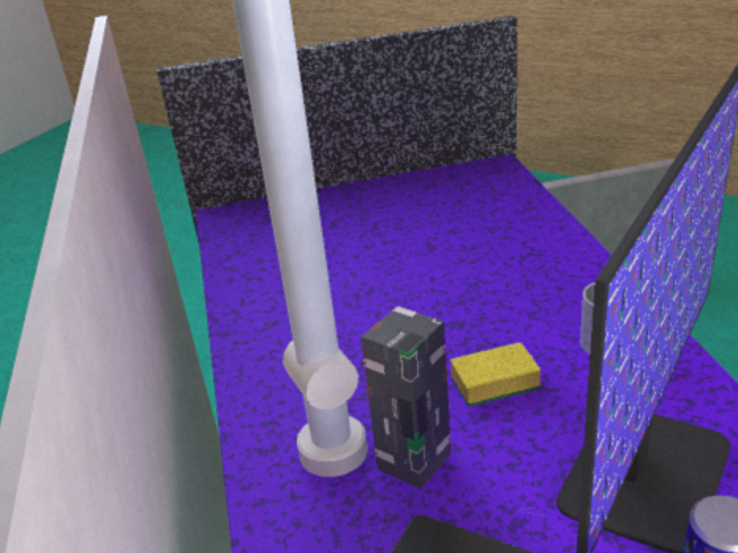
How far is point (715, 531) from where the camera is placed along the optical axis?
0.790m

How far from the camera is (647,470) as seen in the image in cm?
100.1

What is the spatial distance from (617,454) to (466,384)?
37.6 centimetres

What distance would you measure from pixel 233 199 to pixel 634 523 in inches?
45.30

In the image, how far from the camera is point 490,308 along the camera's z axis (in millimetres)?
1357

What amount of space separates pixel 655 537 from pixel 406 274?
2.274 ft

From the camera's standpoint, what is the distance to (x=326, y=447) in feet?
3.461

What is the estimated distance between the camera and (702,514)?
0.810m

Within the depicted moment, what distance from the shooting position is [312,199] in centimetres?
88.3

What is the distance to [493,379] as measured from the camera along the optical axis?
1.140 meters

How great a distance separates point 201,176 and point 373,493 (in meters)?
0.948

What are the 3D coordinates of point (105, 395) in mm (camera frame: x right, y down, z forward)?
(-265, 120, 821)

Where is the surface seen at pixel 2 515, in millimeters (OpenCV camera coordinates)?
(-218, 143, 486)

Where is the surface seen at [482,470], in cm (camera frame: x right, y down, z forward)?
(14.8, 25.2, 104.3)

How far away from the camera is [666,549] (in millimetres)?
900

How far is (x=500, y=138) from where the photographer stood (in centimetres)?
186.4
